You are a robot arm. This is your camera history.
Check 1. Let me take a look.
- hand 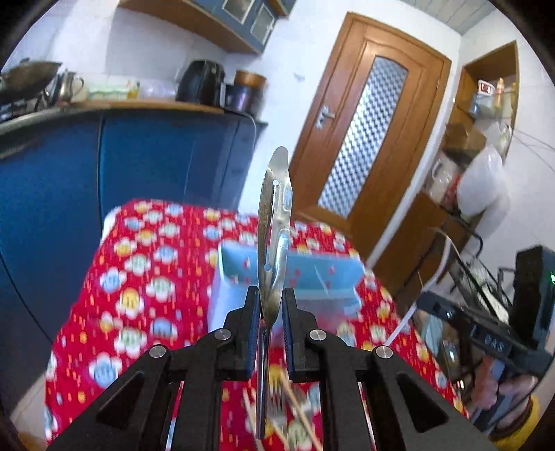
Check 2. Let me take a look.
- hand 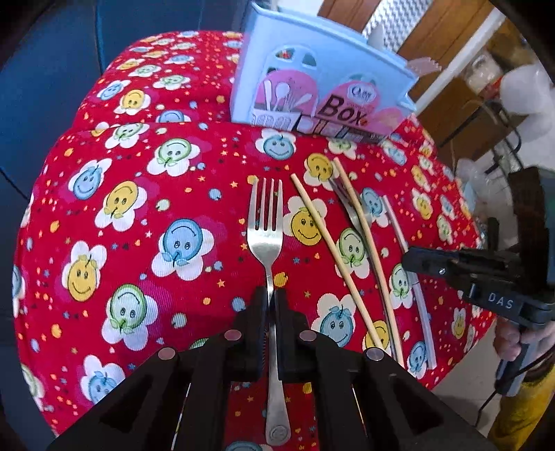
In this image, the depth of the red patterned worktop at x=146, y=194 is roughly 125mm.
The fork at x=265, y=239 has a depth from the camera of 138mm.
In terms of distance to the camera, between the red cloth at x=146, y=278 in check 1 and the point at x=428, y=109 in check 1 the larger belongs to the point at x=428, y=109 in check 1.
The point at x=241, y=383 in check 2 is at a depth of 104mm.
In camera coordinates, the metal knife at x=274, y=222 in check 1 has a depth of 124mm.
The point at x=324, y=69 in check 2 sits 123mm from the camera.
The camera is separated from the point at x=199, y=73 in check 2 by 189mm.
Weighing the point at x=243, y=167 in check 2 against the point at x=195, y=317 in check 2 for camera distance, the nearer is the point at x=195, y=317 in check 2.
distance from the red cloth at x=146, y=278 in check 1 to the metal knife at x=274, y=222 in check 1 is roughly 238mm
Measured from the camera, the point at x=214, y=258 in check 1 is 354mm away.
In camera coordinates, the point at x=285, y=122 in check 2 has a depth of 178mm.
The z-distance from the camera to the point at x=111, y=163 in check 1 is 478mm.
